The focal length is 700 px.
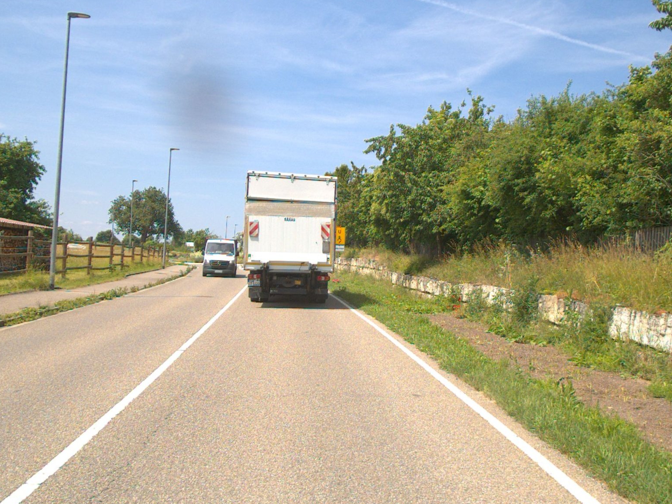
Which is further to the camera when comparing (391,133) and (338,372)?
(391,133)

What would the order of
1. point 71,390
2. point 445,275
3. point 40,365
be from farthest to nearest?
point 445,275, point 40,365, point 71,390

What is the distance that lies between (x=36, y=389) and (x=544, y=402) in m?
5.38

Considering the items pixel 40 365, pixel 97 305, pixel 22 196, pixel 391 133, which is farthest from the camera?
pixel 22 196

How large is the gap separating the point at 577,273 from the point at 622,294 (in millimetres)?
2852

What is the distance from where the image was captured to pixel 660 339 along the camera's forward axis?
9.90 meters

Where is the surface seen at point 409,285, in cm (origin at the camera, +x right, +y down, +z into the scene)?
(305, 133, 2921)

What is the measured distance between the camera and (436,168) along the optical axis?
1147 inches

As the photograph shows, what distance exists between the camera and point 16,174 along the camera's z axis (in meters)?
43.0

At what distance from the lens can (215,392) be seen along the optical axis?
25.6 feet

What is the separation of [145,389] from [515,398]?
4.00 m

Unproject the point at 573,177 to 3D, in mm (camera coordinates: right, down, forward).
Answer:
(5794, -1726, 17129)

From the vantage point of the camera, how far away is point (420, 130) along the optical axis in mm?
34474

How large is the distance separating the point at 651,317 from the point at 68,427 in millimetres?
8145

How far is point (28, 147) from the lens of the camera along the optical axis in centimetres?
4301

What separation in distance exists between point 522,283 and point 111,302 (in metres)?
11.6

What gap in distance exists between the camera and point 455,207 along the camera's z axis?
24.3 meters

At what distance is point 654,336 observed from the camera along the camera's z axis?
10.00m

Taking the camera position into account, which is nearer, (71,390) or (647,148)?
(71,390)

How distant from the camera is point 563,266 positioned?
15412 millimetres

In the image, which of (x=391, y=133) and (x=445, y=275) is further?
(x=391, y=133)

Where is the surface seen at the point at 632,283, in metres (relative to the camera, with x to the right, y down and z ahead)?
(5.01, 0.51, 11.88)

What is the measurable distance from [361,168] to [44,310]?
3768cm
